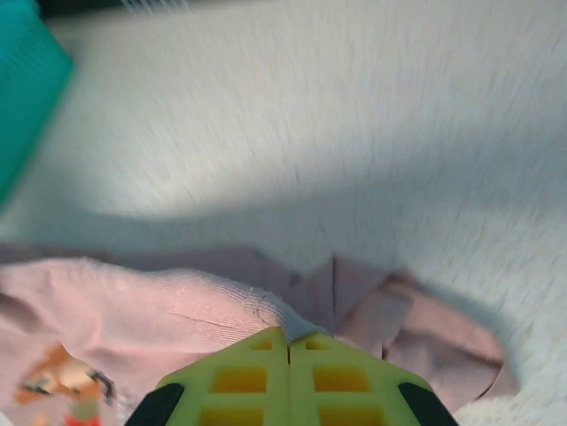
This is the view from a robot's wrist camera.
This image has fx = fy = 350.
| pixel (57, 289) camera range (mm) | 301 |
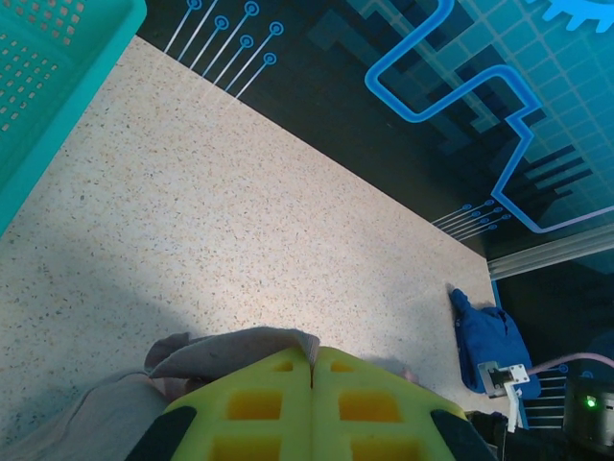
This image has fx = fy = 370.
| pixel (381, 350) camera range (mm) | 557 |
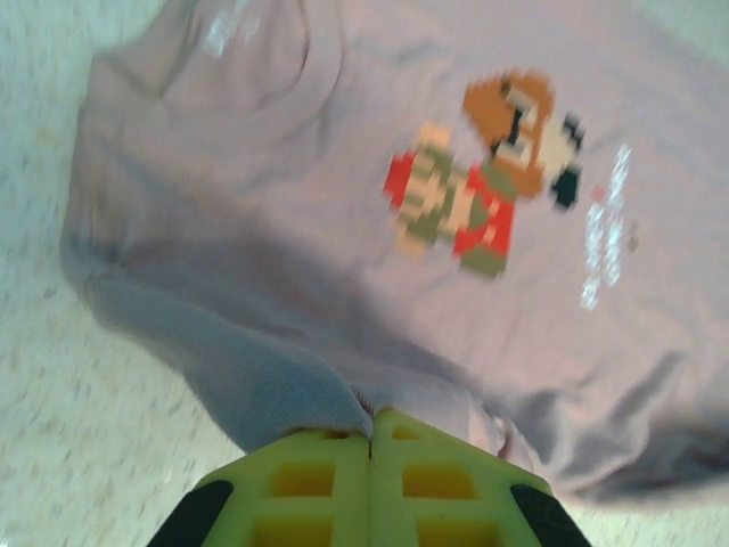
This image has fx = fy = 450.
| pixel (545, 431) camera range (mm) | 279 |
